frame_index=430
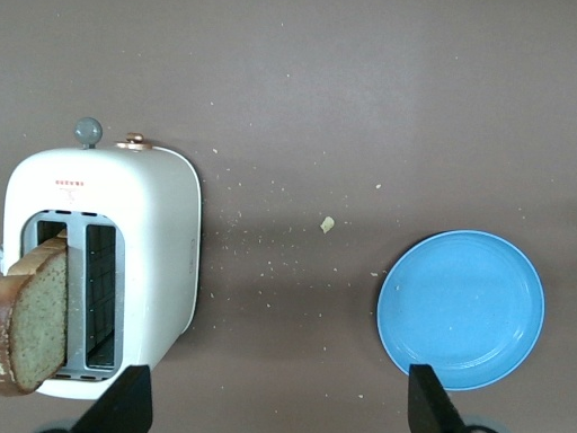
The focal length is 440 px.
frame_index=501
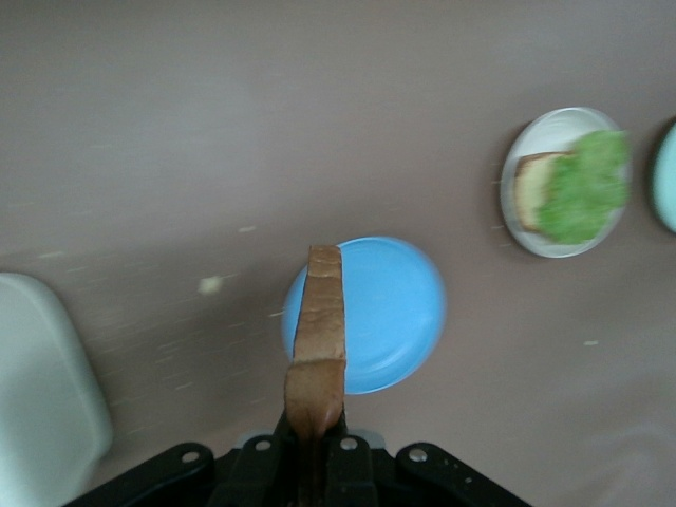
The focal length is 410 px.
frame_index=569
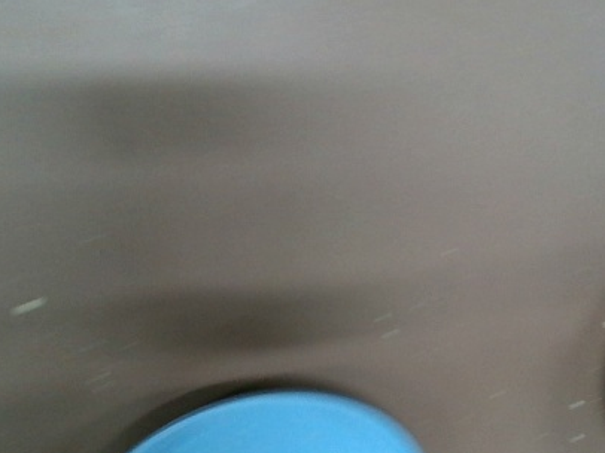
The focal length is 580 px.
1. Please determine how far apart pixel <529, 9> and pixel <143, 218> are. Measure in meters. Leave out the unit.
0.211
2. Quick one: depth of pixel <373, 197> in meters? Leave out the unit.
0.293
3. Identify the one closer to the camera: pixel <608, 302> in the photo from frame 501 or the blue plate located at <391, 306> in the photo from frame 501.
blue plate located at <391, 306> in the photo from frame 501
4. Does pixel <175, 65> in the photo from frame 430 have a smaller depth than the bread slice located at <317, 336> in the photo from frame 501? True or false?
false
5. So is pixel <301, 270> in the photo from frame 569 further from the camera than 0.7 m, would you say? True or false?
false
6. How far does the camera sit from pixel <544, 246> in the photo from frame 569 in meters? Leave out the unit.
0.326
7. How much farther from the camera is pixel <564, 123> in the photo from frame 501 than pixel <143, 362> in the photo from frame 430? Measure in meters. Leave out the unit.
0.151
